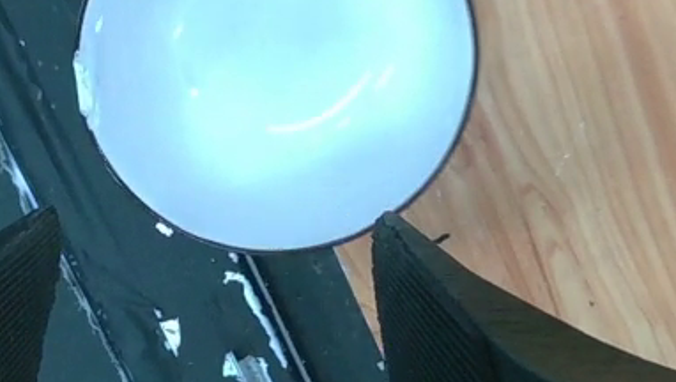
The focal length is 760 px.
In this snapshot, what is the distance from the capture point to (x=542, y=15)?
27.2cm

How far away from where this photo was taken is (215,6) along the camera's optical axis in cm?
23.7

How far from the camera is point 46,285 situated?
0.452ft

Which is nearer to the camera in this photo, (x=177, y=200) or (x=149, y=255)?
(x=177, y=200)

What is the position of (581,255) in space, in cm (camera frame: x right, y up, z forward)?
(8.8, -2.3, 29.6)

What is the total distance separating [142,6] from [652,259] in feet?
0.67

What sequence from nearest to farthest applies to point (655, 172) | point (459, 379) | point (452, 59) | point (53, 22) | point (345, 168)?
point (459, 379) < point (452, 59) < point (345, 168) < point (53, 22) < point (655, 172)

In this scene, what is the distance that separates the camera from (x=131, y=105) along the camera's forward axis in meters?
0.22

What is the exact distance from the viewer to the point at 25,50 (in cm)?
26.8

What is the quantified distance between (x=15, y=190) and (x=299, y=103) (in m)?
0.12

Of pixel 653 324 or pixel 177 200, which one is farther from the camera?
pixel 653 324

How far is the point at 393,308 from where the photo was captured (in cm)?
13.2

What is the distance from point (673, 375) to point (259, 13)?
18.9cm

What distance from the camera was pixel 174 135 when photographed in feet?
0.77

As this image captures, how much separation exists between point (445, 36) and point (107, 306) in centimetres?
16.9

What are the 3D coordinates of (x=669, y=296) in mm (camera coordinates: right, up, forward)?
(121, -38, 301)

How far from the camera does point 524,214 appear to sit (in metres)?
0.29

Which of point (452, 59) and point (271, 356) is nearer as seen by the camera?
point (452, 59)

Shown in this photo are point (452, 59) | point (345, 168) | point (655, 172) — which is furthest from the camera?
point (655, 172)

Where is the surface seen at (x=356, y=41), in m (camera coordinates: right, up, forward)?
(0.006, 0.050, 0.253)

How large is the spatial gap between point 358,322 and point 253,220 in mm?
91

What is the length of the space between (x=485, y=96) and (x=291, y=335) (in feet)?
0.39

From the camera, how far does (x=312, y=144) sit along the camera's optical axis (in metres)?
0.26
